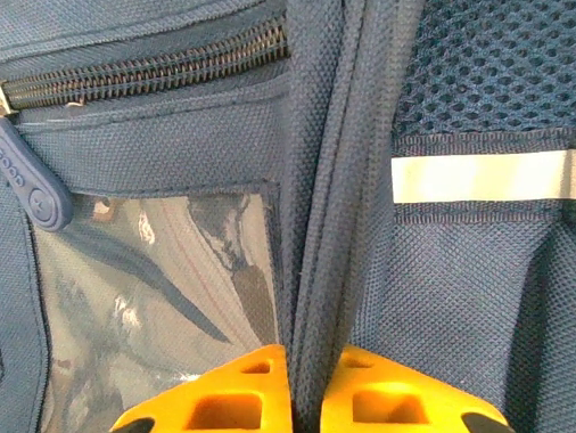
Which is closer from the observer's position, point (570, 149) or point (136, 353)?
point (570, 149)

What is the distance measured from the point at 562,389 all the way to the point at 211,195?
0.10 meters

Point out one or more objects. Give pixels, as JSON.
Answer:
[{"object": "clear window pocket", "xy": [157, 305]}]

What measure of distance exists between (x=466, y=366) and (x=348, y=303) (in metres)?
0.05

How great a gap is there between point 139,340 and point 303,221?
100 millimetres

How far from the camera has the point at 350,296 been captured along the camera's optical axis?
0.248 feet

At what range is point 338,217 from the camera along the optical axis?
0.07 m

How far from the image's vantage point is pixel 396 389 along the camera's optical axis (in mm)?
72

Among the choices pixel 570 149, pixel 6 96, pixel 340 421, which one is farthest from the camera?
pixel 6 96

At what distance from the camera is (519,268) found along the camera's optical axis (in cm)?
10.4

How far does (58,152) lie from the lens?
0.455ft

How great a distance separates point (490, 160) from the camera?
0.338ft

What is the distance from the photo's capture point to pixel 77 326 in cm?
16.5

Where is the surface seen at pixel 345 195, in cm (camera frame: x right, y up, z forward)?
(0.9, 0.3, 7.1)

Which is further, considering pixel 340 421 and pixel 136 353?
pixel 136 353

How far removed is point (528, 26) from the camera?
98 millimetres

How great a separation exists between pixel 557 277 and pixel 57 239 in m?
0.15

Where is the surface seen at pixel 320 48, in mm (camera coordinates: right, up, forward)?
(5, 27, 71)
